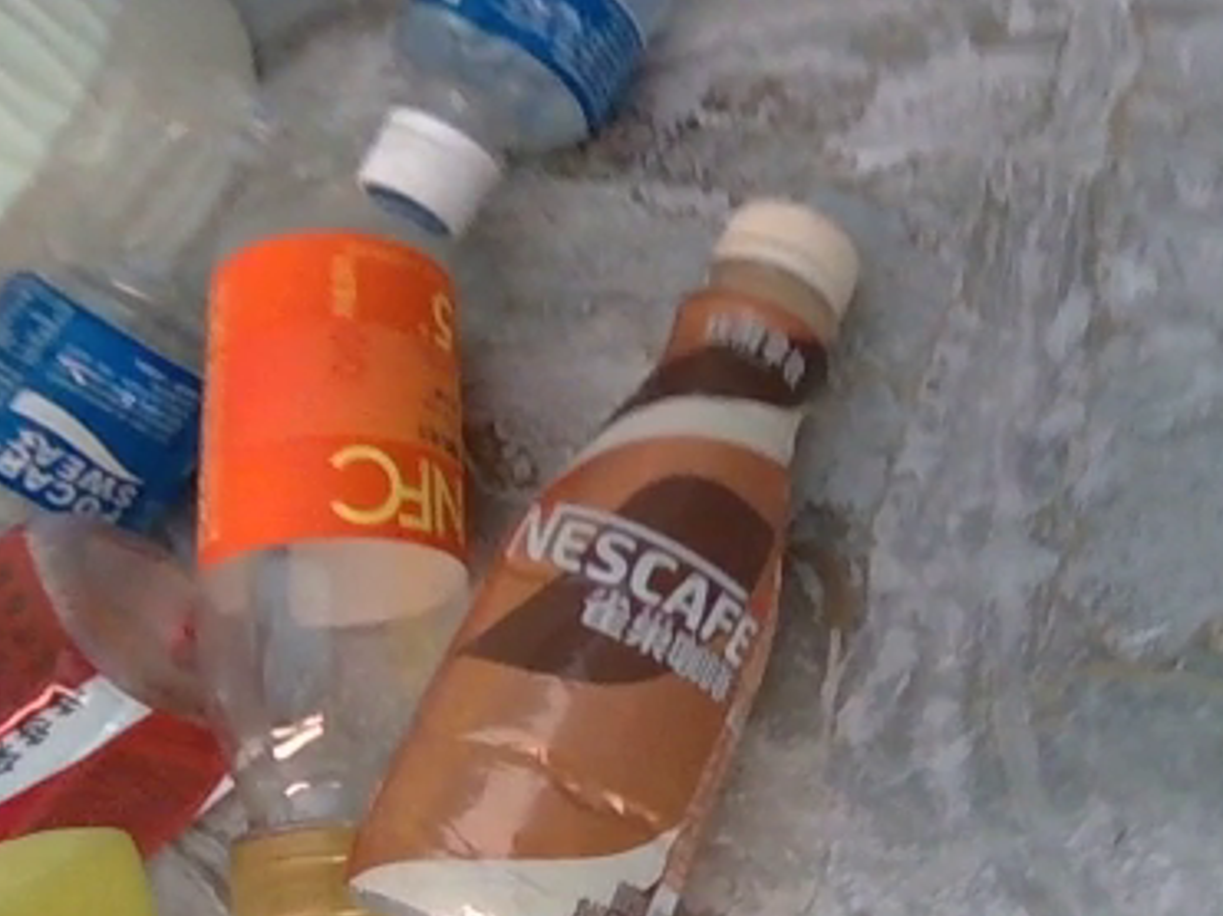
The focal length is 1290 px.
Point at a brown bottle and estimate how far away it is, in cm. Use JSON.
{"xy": [548, 789], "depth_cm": 21.7}
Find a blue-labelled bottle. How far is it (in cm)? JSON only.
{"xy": [64, 400], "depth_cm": 30.9}
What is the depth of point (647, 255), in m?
0.335
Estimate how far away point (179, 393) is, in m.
0.324
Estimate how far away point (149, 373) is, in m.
0.319
